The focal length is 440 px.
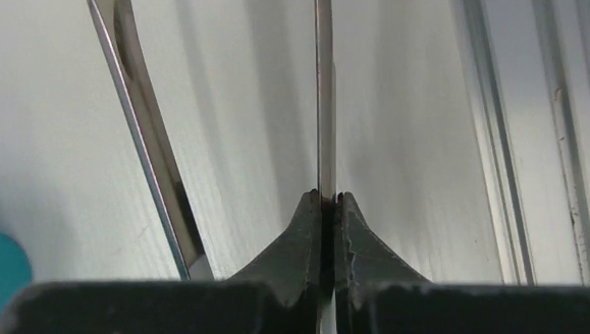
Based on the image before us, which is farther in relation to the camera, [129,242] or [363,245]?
[129,242]

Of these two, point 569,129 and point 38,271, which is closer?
point 569,129

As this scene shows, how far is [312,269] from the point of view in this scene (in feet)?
0.277

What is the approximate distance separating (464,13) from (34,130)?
7.38 inches

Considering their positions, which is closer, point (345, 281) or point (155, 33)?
point (345, 281)

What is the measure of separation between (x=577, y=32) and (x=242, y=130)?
151 mm

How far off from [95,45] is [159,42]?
0.028 meters

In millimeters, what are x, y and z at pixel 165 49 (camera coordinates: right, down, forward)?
(-53, -49, 185)

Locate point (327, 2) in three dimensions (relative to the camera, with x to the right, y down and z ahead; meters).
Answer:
(0.013, -0.066, 0.172)

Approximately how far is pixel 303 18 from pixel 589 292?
15.9cm

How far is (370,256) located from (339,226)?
20 millimetres

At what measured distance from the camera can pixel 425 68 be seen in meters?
0.171

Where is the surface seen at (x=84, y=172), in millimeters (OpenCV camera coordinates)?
(-90, 2, 198)

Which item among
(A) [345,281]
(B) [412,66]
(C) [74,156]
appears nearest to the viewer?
(A) [345,281]

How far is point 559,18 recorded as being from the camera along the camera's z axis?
178 millimetres

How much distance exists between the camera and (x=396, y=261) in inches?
3.47

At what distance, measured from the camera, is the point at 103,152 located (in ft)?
0.642

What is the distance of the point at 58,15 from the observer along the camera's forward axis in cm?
18.9

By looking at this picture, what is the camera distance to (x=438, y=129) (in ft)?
0.570

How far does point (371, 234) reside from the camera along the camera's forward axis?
0.103m

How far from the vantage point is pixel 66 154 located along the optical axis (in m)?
0.198

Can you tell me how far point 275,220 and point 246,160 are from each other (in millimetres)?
28

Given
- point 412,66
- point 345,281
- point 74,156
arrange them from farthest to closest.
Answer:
point 74,156, point 412,66, point 345,281
